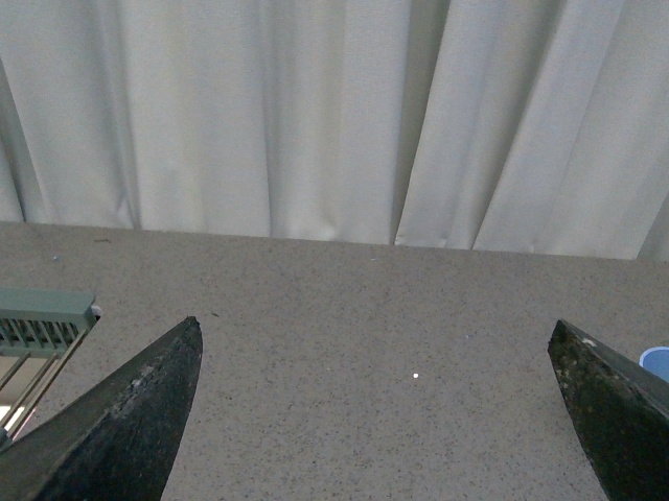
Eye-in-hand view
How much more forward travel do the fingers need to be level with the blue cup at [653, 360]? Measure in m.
Estimated 0.180 metres.

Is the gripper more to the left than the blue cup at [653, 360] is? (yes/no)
Yes

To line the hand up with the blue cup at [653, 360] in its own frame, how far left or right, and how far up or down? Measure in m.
The gripper should go 0.261 metres to the right and 0.185 metres down.

